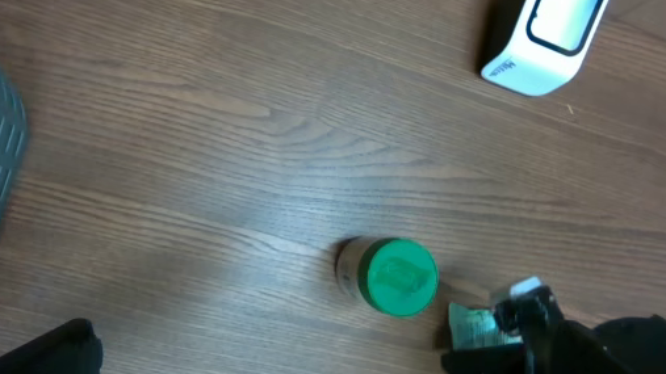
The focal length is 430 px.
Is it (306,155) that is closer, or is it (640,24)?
(306,155)

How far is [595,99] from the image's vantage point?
554mm

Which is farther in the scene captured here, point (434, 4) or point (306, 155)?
point (434, 4)

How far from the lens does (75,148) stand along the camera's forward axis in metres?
0.372

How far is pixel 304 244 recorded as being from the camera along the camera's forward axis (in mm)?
426

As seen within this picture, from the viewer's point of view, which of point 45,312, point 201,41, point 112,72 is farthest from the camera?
point 201,41

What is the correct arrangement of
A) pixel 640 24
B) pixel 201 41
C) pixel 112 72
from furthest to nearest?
1. pixel 640 24
2. pixel 201 41
3. pixel 112 72

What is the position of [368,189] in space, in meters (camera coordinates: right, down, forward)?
(0.036, 0.003, 0.452)

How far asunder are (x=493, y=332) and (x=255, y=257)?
262 millimetres

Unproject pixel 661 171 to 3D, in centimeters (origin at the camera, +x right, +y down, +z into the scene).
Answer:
(42.7, -2.0, 57.6)

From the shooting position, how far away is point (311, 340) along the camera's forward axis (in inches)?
16.52

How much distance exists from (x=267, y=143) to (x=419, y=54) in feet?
0.665

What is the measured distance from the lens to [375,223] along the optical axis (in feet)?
1.480

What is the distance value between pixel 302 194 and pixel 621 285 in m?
0.417

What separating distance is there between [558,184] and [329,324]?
0.324 metres

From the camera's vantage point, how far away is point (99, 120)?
380mm

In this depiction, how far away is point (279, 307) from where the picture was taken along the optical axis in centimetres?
41.3

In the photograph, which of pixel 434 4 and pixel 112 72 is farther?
pixel 434 4

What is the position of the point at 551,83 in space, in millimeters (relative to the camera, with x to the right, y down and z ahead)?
(238, -113, 480)

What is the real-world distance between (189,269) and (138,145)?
126 millimetres

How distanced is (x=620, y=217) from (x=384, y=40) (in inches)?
14.58

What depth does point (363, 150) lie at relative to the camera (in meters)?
0.454

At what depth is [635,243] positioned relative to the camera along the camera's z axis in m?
0.552
